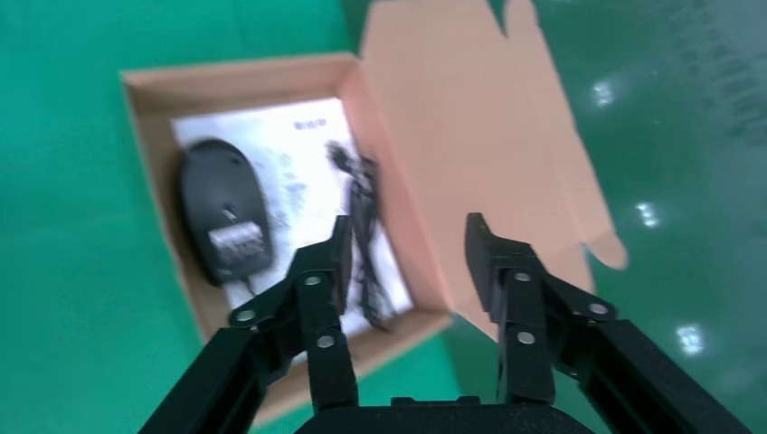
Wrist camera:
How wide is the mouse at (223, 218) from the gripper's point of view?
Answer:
5 centimeters.
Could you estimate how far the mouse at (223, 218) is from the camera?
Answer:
28 centimeters.
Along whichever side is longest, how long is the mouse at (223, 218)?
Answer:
11 centimeters.
